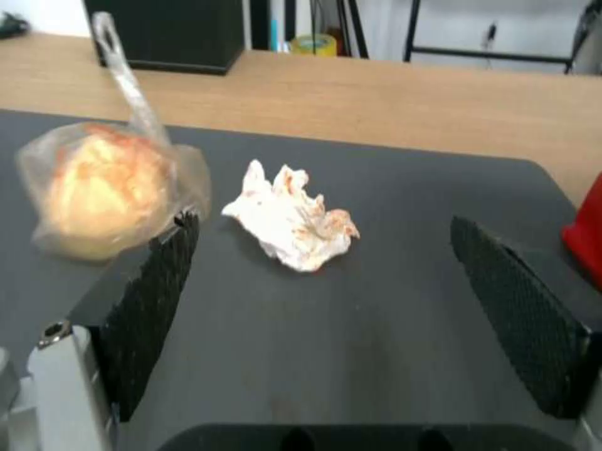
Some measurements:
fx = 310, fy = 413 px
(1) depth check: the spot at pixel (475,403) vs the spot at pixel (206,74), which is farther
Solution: The spot at pixel (206,74).
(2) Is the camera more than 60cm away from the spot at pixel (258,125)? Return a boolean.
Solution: False
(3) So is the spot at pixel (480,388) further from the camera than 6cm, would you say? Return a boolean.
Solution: True
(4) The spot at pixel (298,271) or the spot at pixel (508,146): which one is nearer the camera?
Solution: The spot at pixel (298,271).
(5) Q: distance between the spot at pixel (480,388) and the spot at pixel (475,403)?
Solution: 0.8cm.
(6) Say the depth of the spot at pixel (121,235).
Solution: 19.1cm.
